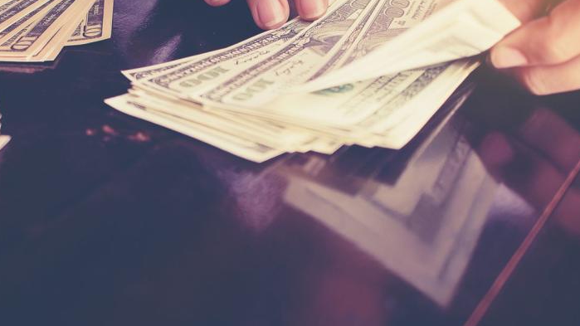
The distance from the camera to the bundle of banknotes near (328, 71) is 32.4 cm.
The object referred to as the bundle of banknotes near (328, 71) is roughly 17.5 cm long.
